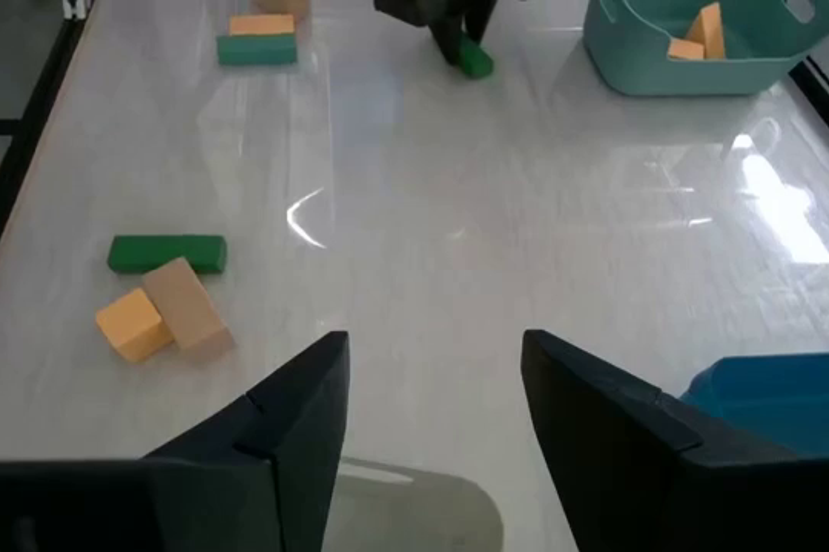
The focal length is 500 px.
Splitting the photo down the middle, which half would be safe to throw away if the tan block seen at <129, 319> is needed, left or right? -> right
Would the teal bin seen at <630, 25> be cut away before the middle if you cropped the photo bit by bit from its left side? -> no
